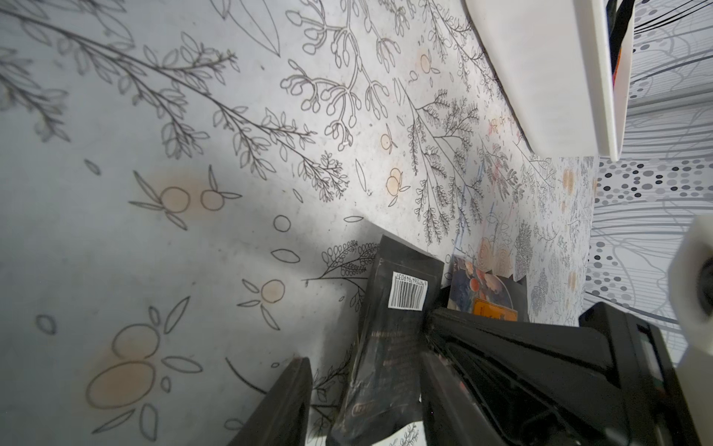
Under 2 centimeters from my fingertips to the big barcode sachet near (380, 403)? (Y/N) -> N
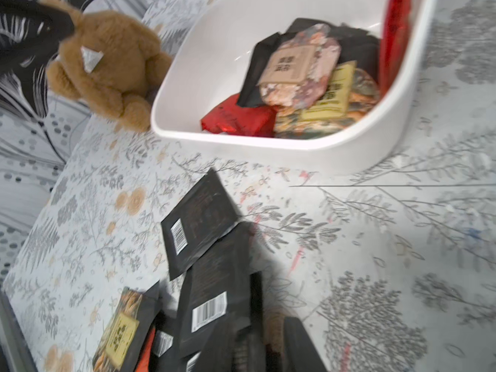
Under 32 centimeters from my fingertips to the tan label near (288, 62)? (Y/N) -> Y
